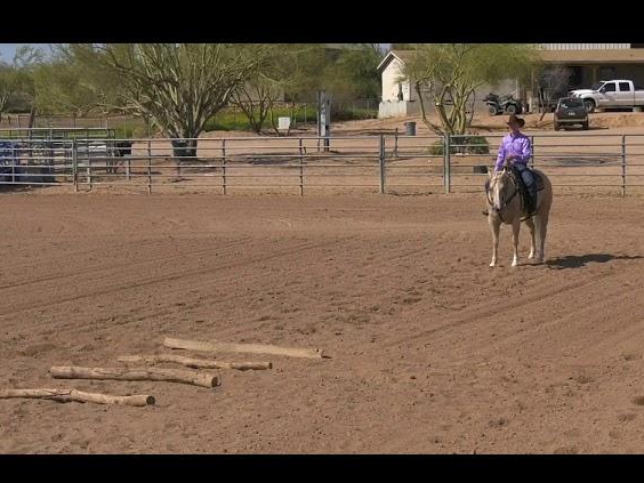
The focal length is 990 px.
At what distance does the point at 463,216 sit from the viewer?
18.0 metres

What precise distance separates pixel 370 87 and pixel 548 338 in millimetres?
65575

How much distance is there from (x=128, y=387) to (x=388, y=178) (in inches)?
671

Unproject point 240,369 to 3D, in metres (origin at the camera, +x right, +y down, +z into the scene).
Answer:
(-0.70, 1.10, 8.53)

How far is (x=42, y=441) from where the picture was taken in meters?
6.73

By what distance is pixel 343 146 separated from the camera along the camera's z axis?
3577cm

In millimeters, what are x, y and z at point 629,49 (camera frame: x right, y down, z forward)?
(18103, -11284, 58493)

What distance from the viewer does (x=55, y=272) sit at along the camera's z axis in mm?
13158

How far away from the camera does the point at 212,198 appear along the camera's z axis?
22188 millimetres

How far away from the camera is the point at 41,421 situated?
23.7ft

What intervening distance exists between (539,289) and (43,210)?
484 inches

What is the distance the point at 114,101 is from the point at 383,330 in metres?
28.2

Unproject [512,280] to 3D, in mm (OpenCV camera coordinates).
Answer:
(2312, 472, 12075)

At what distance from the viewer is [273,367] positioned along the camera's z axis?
8642 millimetres

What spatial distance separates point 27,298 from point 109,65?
2251 cm

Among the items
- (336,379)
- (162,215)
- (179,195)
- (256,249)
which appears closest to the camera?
(336,379)

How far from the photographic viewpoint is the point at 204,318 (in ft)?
34.6

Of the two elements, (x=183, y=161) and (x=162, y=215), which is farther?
(x=183, y=161)

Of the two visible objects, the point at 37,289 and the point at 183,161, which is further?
the point at 183,161

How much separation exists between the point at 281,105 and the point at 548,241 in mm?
48984

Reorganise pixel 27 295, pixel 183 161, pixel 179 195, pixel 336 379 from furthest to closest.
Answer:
pixel 183 161 > pixel 179 195 > pixel 27 295 > pixel 336 379

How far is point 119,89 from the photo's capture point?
34690 millimetres

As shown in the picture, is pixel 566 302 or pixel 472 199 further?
pixel 472 199
